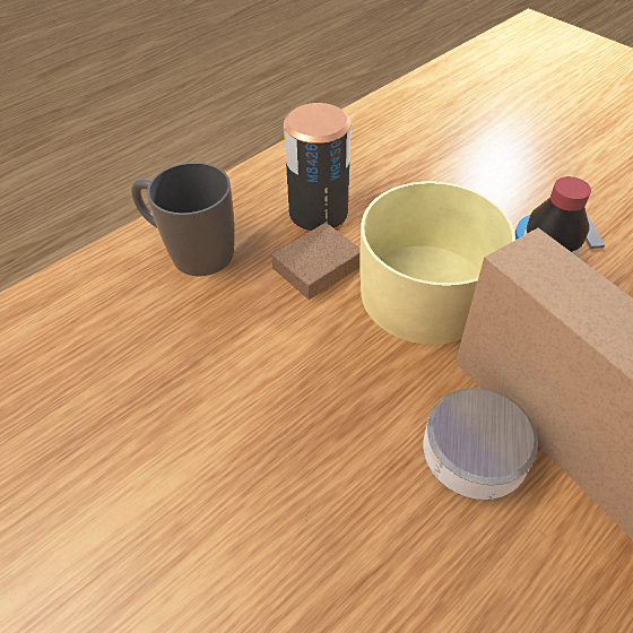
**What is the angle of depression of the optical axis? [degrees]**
50

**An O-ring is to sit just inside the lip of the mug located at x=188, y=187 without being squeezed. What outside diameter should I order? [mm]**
74

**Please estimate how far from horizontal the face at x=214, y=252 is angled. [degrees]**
84

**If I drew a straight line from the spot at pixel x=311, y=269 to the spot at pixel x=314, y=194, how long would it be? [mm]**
82

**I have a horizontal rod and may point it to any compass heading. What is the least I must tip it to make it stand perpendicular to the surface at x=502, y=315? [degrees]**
0

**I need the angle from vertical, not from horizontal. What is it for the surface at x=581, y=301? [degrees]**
90

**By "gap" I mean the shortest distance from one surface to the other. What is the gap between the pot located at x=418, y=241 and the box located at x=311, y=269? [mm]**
6

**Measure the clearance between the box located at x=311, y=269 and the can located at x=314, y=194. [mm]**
5

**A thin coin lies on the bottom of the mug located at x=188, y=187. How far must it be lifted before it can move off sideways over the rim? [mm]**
82

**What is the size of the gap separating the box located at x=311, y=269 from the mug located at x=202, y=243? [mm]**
43

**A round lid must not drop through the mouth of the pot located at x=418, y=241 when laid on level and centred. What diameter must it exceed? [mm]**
131

